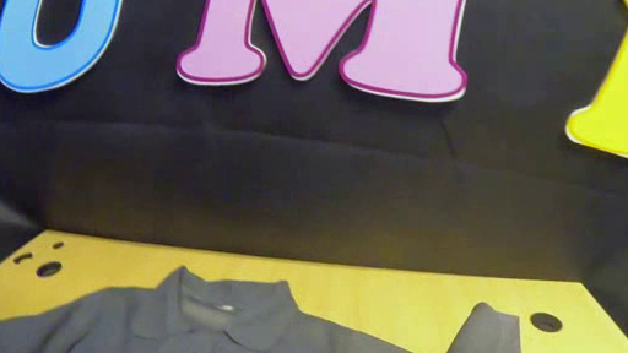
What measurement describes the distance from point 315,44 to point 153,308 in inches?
17.37

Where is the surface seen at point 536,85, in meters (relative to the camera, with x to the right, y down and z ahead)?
(0.268, -0.145, 0.433)

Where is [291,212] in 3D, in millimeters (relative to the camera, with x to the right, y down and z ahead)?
(-35, 60, 592)

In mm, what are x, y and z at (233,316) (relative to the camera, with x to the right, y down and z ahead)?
(-117, 203, 493)

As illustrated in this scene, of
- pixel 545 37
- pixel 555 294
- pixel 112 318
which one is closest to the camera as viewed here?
pixel 545 37

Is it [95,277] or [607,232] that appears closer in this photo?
[607,232]

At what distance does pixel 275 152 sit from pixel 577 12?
44.4cm

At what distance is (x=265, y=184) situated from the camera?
570mm

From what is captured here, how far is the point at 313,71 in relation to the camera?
46.8cm

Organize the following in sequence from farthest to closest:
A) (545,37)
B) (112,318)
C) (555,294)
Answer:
(555,294), (112,318), (545,37)

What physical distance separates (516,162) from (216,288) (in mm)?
481

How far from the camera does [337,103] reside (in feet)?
1.602

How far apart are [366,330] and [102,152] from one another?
0.507 m

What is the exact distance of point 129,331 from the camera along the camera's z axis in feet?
1.496

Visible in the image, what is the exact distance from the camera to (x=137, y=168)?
58.4 cm

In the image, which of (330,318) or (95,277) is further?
(95,277)

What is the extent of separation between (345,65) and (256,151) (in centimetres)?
17.6

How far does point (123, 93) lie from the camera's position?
20.35 inches

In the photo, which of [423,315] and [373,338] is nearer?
[373,338]

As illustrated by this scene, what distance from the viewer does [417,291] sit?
1.853 ft

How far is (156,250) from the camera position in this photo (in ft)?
2.230

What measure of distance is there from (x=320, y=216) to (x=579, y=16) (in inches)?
18.93

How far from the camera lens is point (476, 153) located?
1.622ft
